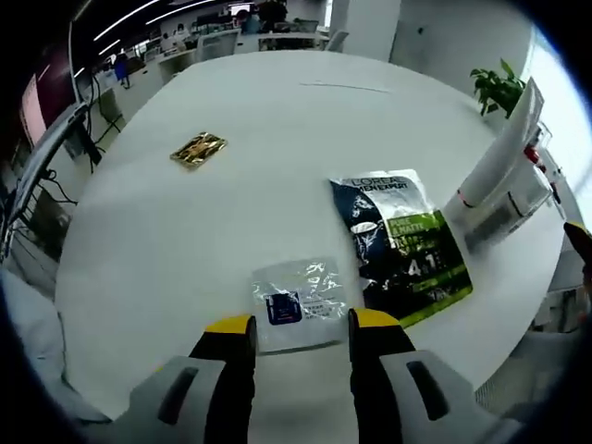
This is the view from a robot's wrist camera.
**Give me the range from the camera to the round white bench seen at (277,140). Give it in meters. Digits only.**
0.231

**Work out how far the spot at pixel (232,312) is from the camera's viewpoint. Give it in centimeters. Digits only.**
12.9

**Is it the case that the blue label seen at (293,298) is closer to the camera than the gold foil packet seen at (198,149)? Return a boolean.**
true

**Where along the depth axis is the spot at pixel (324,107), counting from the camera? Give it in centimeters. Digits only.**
28.8

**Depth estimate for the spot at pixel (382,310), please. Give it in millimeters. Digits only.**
127

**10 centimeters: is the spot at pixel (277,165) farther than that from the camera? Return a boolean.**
true

